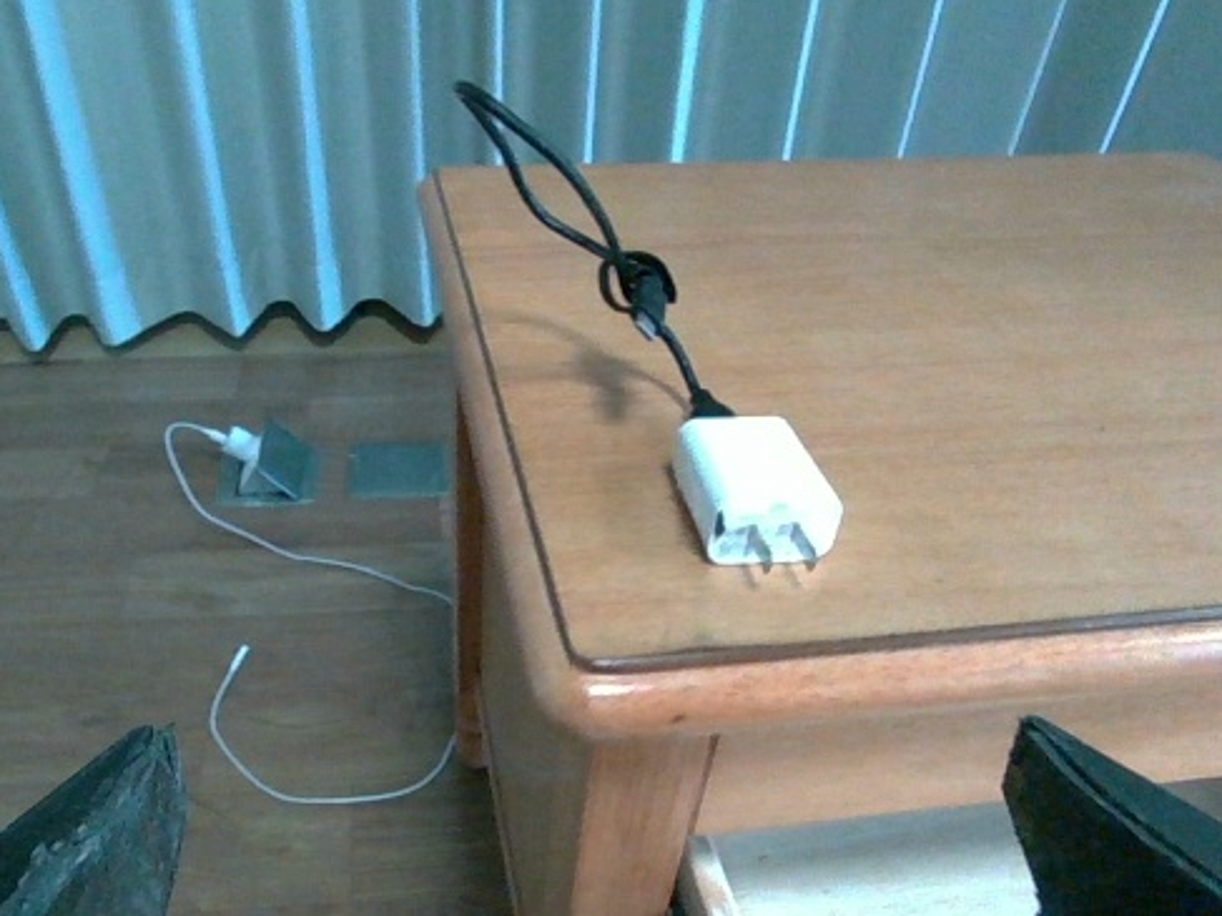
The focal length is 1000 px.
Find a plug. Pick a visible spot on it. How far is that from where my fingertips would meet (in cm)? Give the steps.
Where the fingertips would meet: pixel (569, 780), depth ≈ 10.2 cm
Plug: pixel (764, 505), depth ≈ 29.1 cm
Ahead = object depth − fingertip depth = 29.1 − 10.2 = 18.9 cm
Right of the fingertips ≈ 7.3 cm
Down from the fingertips ≈ -4.0 cm
Total distance = √(ahead² + right² + down²) = √(18.9² + 7.3² + (-4.0)²) = 20.7 cm
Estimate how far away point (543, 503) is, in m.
0.325
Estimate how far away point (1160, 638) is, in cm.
29.0
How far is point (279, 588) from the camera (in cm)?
108.1
